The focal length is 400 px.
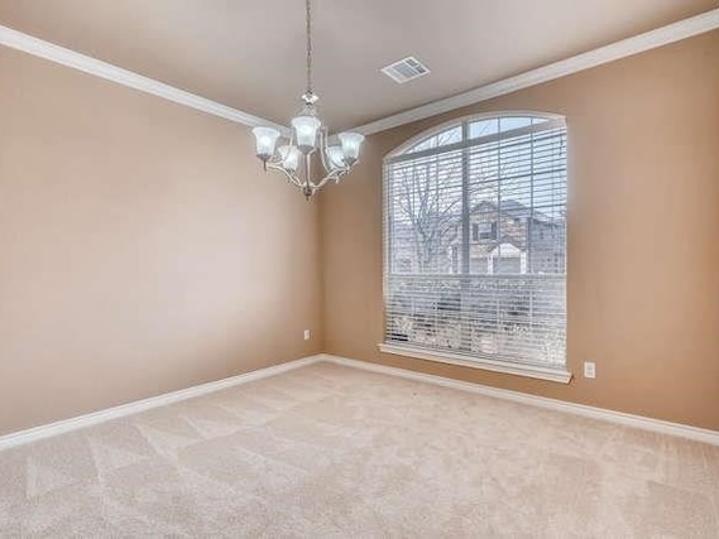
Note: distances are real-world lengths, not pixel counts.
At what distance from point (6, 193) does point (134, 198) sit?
82cm

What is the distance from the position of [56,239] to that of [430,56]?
310 centimetres

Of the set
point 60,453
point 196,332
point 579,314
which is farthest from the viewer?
point 196,332

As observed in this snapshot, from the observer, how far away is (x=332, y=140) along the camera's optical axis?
15.9 feet

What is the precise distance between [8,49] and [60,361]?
2.18m

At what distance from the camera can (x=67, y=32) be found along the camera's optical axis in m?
2.69

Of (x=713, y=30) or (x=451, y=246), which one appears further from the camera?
(x=451, y=246)

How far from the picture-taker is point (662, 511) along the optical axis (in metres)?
1.91

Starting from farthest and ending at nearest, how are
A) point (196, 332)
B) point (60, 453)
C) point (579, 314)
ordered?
1. point (196, 332)
2. point (579, 314)
3. point (60, 453)

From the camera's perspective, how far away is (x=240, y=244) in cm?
414

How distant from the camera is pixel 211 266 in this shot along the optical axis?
3895 millimetres

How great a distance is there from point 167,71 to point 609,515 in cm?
414

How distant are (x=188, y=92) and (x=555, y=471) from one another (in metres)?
4.09

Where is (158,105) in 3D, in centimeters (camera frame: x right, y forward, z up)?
(-177, 350, 144)

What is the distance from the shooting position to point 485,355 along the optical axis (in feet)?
12.2

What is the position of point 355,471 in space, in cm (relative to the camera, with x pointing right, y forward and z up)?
(-2, 231, -117)

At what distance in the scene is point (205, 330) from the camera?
3836mm

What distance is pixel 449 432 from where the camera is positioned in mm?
2845

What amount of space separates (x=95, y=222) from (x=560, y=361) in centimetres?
389

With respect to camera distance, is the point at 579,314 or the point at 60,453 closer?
the point at 60,453

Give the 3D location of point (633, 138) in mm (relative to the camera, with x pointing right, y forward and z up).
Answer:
(2002, 2907, 959)

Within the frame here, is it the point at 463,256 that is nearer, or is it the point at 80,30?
the point at 80,30

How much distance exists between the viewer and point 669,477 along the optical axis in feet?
7.22
